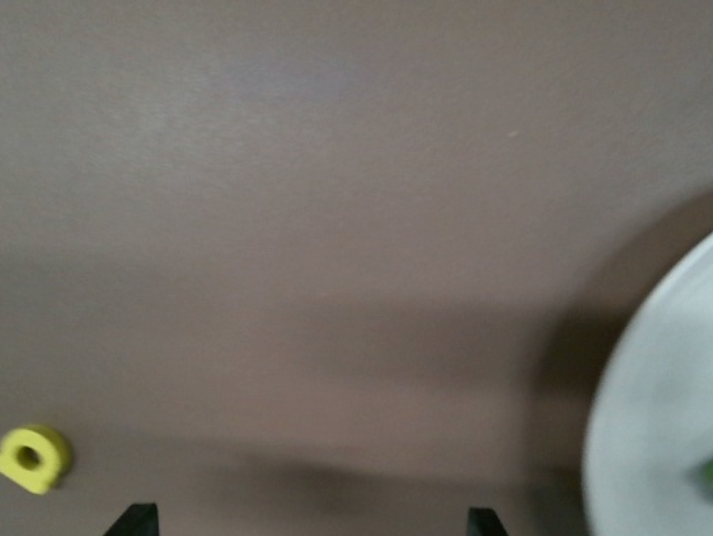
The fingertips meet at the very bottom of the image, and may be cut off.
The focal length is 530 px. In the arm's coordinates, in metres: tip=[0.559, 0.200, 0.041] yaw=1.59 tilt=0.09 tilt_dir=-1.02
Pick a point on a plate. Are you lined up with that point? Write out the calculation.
Plate: at (693, 376)
Going straight down, the gripper lands at: (332, 458)
Offset right in the image ≈ 0.133 m
Offset up in the image ≈ 0.035 m
Image right, in the arm's axes = (cos(yaw), sin(yaw)) = (cos(1.59), sin(1.59)) = (-0.019, 1.000)
Image up, in the arm's axes = (-sin(yaw), cos(yaw)) = (-1.000, -0.019)
Move = offset right × image right + offset up × image up = 0.133 × (-0.019, 1.000) + 0.035 × (-1.000, -0.019) = (-0.038, 0.132) m
Goal = tip + move = (0.559, 0.200) + (-0.038, 0.132) = (0.521, 0.332) m
Length of the move = √((-0.038)² + 0.132²) = 0.137 m
Lined up (within 0.02 m)? 0.137 ≥ 0.02, so no
